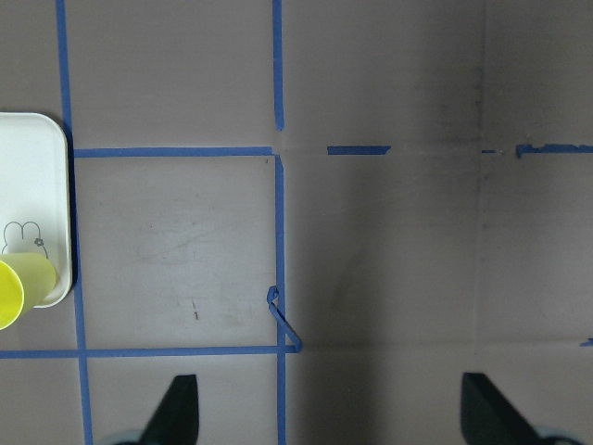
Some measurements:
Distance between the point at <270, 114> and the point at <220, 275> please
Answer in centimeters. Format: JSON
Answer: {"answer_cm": 19.8}
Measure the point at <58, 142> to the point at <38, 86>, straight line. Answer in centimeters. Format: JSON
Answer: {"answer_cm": 6.6}
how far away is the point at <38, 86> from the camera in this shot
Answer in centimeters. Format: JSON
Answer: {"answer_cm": 48.1}
